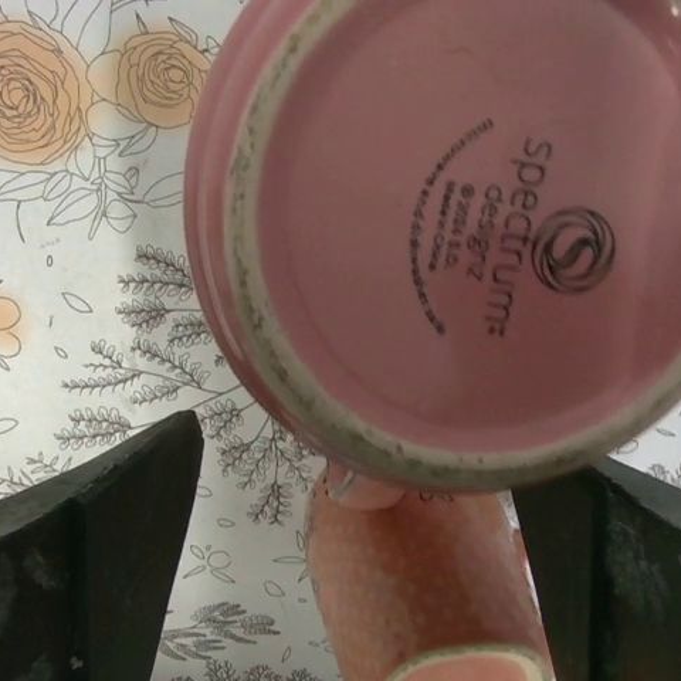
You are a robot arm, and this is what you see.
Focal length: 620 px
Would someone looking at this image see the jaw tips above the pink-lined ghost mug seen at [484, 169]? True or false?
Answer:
False
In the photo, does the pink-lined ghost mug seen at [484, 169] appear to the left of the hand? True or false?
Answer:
False
